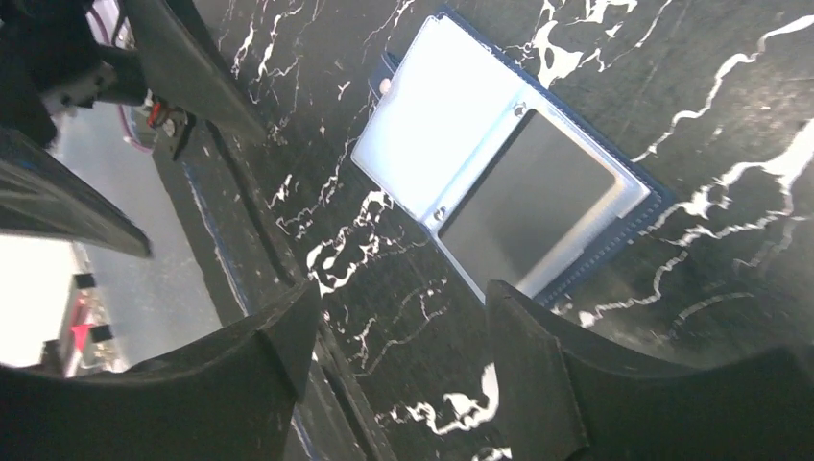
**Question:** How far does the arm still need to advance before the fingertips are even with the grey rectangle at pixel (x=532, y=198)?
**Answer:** 0.058 m

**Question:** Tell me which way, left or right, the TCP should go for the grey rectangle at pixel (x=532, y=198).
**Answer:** Right

